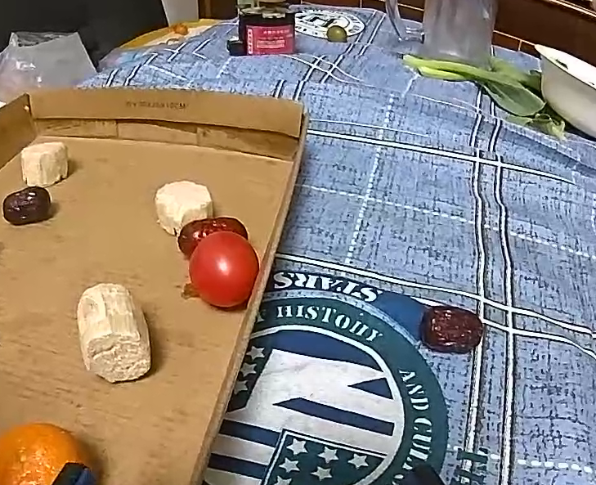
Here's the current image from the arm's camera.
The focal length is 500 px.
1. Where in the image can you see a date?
(450,330)
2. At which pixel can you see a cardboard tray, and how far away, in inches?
(254,296), 7 in
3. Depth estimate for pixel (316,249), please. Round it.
approx. 10 in
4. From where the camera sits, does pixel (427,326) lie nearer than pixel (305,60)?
yes
